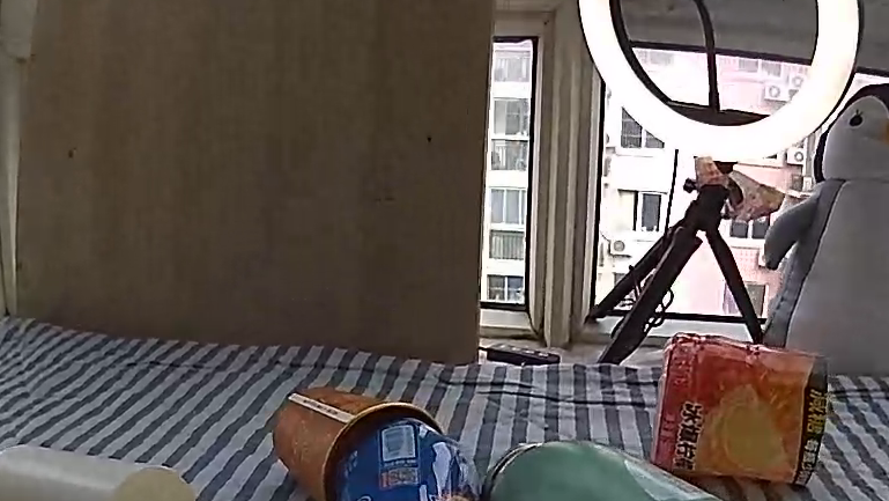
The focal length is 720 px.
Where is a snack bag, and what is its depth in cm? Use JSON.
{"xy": [739, 410], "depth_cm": 38.1}
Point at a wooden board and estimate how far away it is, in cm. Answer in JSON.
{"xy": [257, 138], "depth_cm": 62.5}
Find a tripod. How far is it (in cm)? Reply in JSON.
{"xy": [699, 216], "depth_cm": 60.1}
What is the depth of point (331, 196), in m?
0.626
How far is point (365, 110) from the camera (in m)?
0.613
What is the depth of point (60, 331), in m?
0.617
